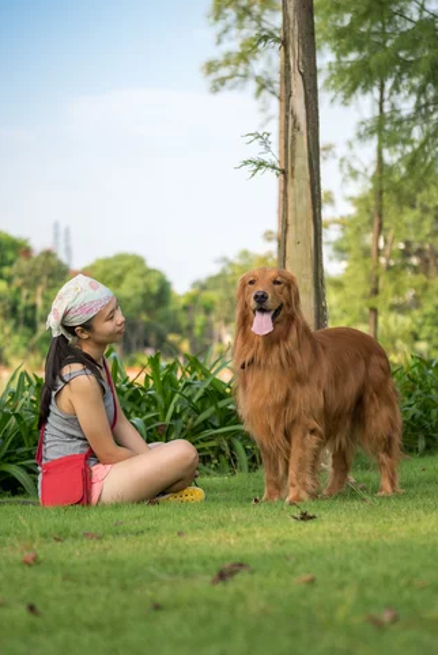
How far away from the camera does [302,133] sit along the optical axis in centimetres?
705

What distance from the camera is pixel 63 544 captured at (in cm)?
400

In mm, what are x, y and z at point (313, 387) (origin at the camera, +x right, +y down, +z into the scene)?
(574, 368, 5672)

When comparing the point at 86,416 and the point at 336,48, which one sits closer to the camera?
the point at 86,416

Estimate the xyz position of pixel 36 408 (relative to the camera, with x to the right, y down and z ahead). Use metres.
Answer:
(-1.42, 0.63, 7.25)

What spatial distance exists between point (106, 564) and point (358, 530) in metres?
1.22

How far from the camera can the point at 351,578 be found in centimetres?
310

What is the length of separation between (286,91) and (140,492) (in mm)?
3383

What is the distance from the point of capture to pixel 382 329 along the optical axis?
3148 centimetres

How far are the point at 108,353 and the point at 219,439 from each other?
1.19m

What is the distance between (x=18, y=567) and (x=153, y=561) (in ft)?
1.66

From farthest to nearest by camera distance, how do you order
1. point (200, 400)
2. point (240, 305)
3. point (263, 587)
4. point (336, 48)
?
point (336, 48), point (200, 400), point (240, 305), point (263, 587)

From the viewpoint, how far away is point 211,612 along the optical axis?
273cm

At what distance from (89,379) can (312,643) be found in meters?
3.09

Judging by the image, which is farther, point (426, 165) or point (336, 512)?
point (426, 165)

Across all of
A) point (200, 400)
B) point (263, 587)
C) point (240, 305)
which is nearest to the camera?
point (263, 587)

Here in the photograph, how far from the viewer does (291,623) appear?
2.59 metres

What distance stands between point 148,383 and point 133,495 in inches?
103

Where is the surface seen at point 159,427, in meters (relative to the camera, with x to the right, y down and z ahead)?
(-0.47, 0.80, 7.44)

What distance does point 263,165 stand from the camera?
23.2 ft

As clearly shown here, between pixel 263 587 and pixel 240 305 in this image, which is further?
pixel 240 305

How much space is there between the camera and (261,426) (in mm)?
5710

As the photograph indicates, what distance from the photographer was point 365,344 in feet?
20.4
